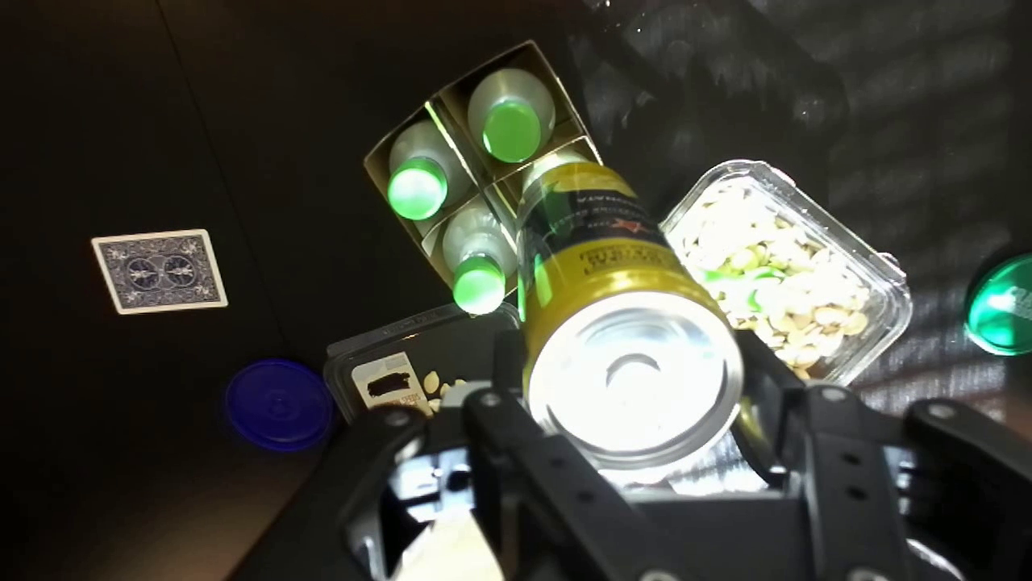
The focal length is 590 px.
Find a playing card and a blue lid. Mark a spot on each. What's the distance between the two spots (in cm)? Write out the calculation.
Playing card: at (159, 267), depth: about 46.7 cm
Blue lid: at (277, 398), depth: about 50.6 cm
Gap across the image: about 13.4 cm
Depth gap = 50.6 - 46.7 = 3.9 cm
Distance = sqrt(gap across the image^2 + depth gap^2) = sqrt(13.4^2 + 3.9^2) = 14.0 cm
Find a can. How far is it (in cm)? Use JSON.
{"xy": [632, 372], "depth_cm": 15.5}
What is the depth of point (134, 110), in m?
0.42
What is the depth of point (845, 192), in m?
0.44
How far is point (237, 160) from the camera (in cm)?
43.4
